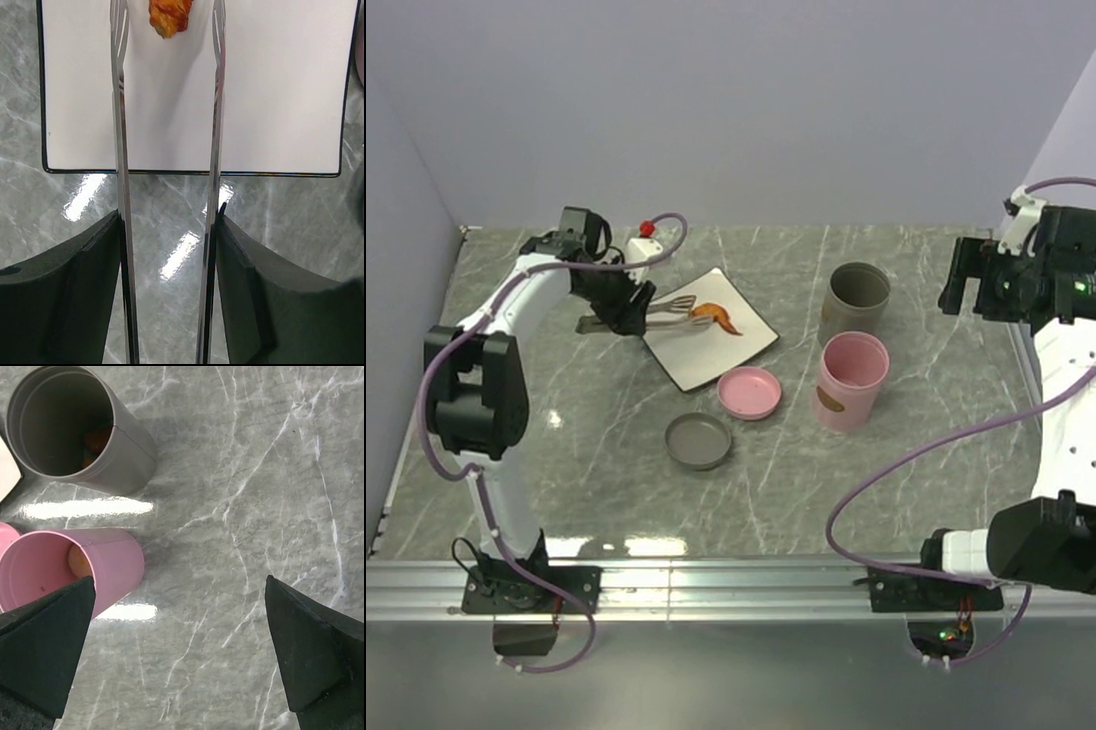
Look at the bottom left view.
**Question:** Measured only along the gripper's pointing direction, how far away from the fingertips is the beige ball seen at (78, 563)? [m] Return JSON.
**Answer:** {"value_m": 0.164}

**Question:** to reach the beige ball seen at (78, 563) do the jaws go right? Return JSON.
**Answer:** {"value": false}

